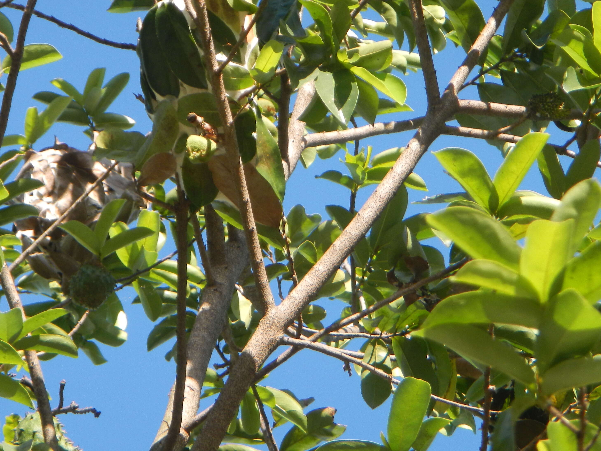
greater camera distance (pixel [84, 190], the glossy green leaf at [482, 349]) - pixel [84, 190]
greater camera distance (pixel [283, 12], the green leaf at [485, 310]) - pixel [283, 12]
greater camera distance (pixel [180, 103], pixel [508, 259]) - pixel [180, 103]
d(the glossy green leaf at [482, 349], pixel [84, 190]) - 0.94m
